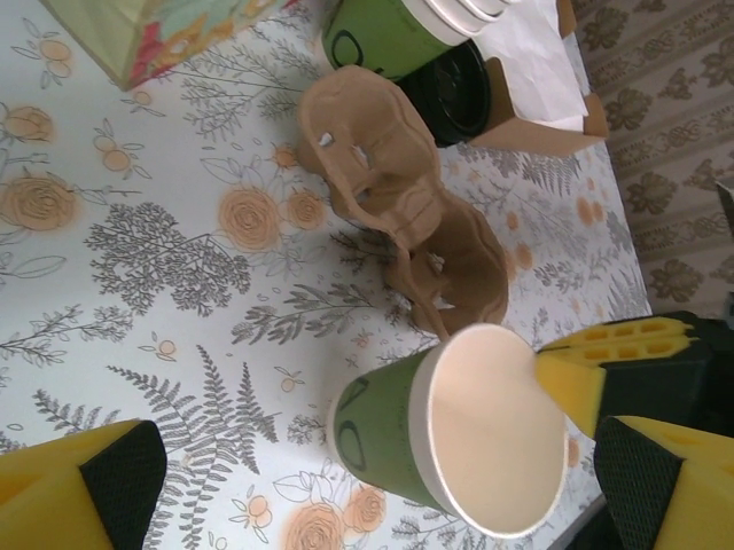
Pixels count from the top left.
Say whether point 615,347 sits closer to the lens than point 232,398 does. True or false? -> True.
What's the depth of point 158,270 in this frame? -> About 23.7 cm.
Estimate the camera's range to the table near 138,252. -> It's 23.2 cm away.
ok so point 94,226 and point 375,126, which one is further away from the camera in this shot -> Point 375,126.
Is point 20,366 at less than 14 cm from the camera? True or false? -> False.
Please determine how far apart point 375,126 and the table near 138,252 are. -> Somewhere around 18.7 cm.
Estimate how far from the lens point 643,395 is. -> 17.5 cm or so.
